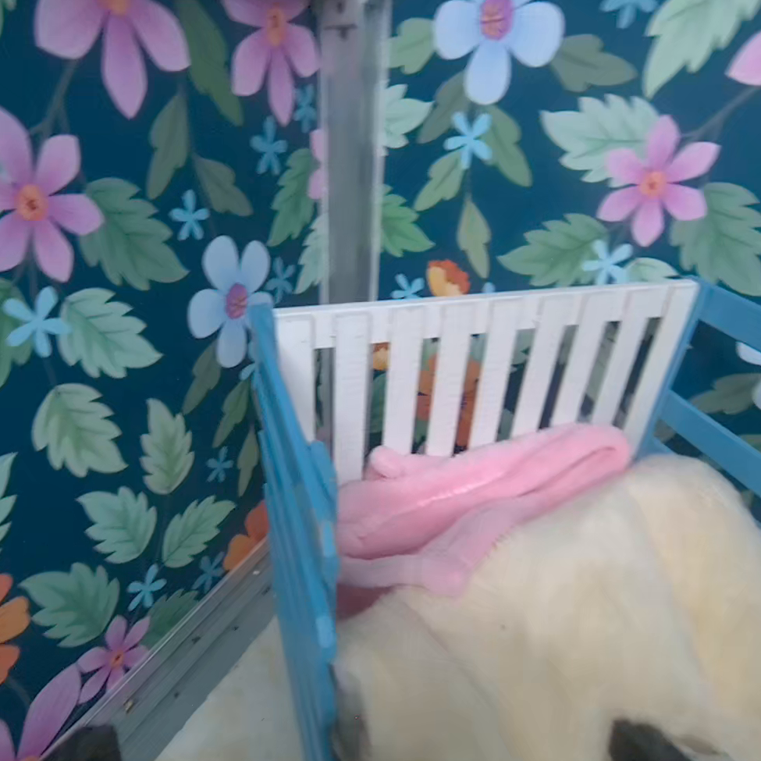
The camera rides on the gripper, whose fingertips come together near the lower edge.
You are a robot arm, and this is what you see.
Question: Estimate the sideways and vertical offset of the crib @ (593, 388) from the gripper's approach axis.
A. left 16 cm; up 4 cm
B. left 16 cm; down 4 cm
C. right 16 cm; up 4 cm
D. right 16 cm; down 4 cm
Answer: D. right 16 cm; down 4 cm

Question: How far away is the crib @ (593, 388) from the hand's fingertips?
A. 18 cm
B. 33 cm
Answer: B. 33 cm

